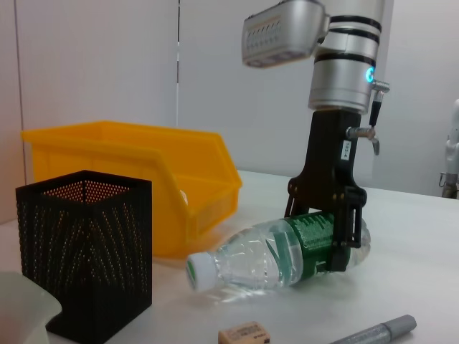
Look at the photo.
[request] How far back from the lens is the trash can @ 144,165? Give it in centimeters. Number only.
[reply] 43.9
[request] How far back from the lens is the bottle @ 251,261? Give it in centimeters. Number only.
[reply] 37.6
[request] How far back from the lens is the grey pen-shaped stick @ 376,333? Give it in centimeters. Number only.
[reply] 33.2
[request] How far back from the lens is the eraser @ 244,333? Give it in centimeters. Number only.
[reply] 32.5
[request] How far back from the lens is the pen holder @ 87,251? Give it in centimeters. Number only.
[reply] 30.3
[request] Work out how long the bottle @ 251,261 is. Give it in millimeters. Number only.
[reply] 138
